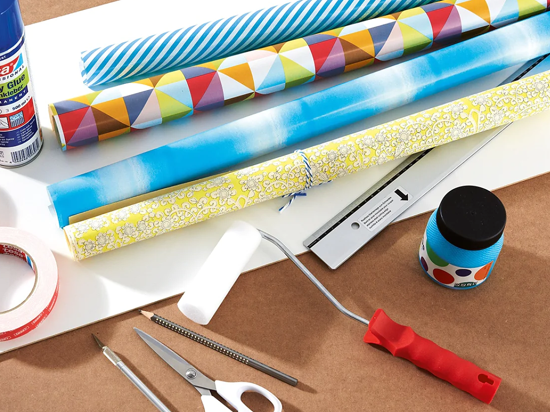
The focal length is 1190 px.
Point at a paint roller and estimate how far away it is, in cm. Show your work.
Pixel: (378, 325)
Edge pixels: (205, 260), (498, 384)
Size in pixels = √((498 − 205)² + (384 − 260)²) = 318 px
Real size ≈ 29.9 cm
Distance = focal length × real size ÷ size in pixels = 1190 × 29.9 ÷ 318 = 111.9 cm
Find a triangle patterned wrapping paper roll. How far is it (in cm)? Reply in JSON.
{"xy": [327, 53], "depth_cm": 126.4}
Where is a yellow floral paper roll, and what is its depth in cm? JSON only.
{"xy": [314, 164], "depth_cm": 118.1}
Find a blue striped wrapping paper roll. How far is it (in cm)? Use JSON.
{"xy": [347, 103], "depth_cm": 122.8}
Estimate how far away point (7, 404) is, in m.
1.103
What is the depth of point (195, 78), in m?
1.235
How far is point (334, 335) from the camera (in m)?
1.138
